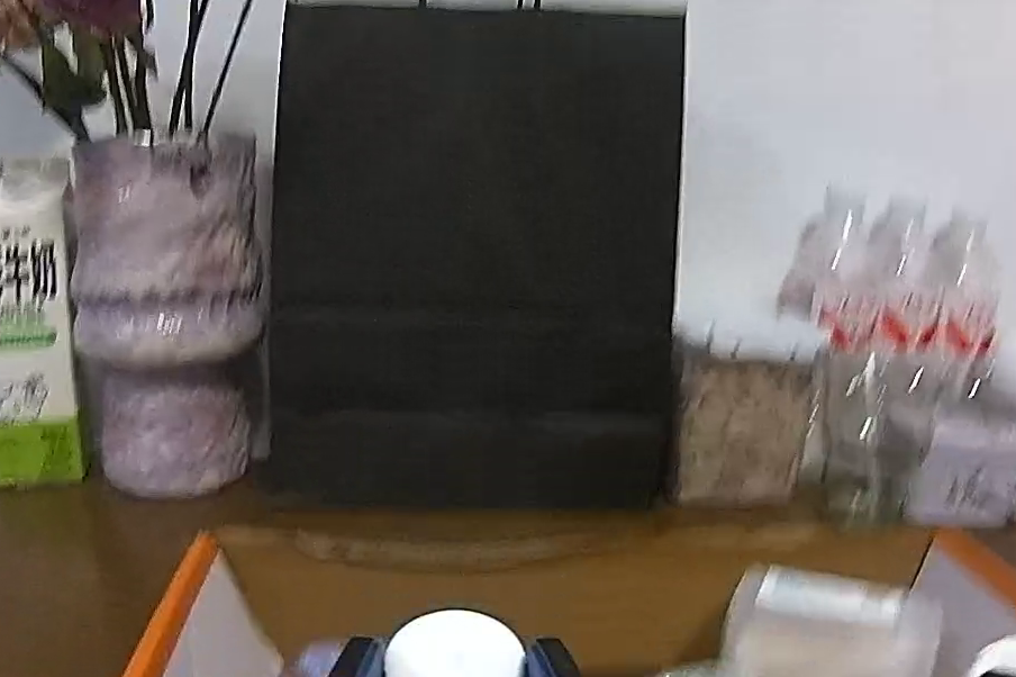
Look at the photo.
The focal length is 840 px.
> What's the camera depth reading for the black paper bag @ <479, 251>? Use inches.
20.1 inches
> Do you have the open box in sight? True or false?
true
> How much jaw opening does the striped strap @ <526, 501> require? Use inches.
not in view
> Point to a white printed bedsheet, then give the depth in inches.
no white printed bedsheet visible
